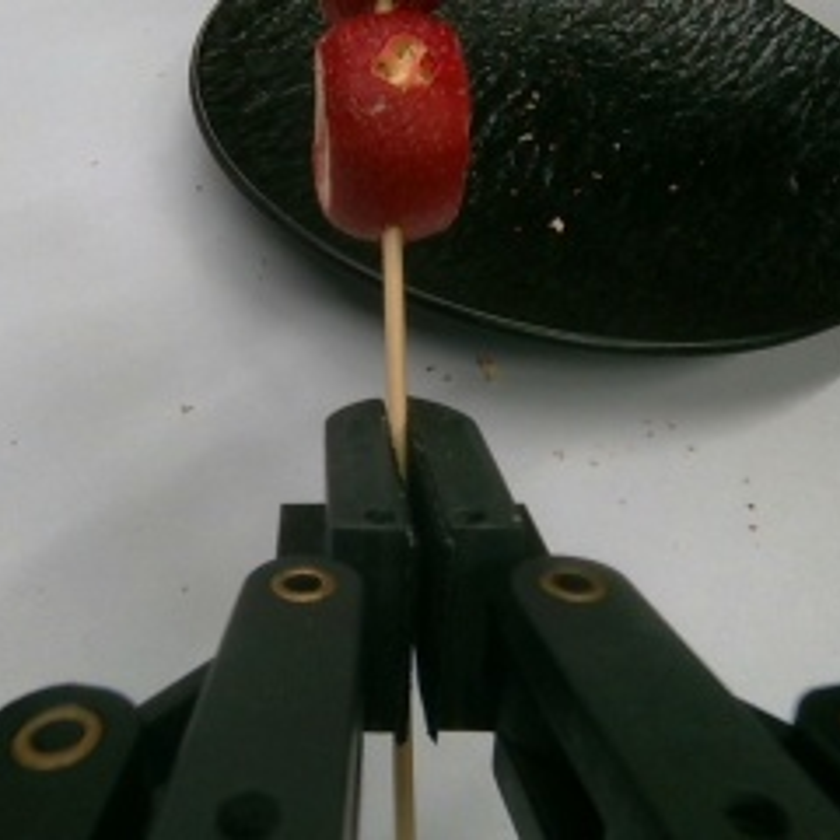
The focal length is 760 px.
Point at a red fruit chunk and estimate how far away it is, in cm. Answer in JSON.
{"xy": [390, 155], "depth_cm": 9.7}
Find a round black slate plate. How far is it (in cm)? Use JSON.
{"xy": [698, 218], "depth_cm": 20.5}
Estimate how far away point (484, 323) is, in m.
0.16
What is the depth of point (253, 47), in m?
0.23
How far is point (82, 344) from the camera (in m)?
0.18
